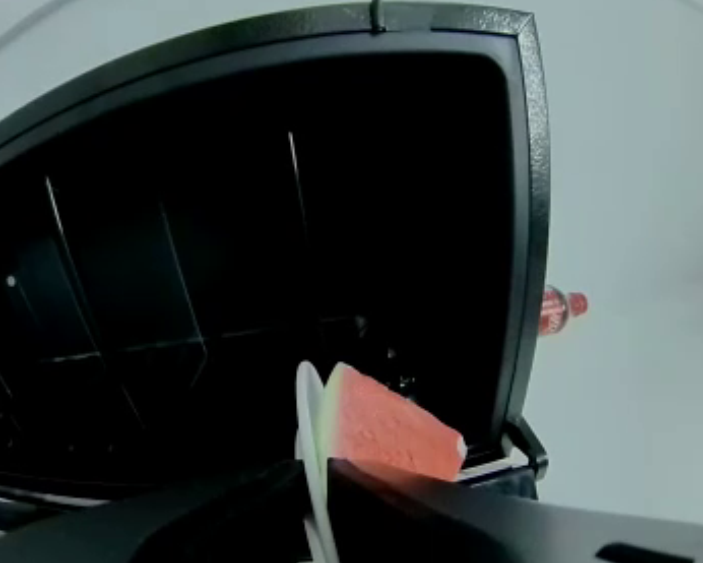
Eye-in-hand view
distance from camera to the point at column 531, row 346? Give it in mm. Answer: 244 millimetres or so.
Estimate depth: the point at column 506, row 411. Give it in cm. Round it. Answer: I'd estimate 26 centimetres.
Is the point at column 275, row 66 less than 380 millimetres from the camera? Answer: Yes
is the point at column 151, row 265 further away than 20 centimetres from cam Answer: Yes
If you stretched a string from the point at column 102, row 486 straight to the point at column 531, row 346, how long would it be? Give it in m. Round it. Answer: Roughly 0.46 metres in a straight line.
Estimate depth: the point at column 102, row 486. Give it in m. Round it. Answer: About 0.23 metres from the camera.
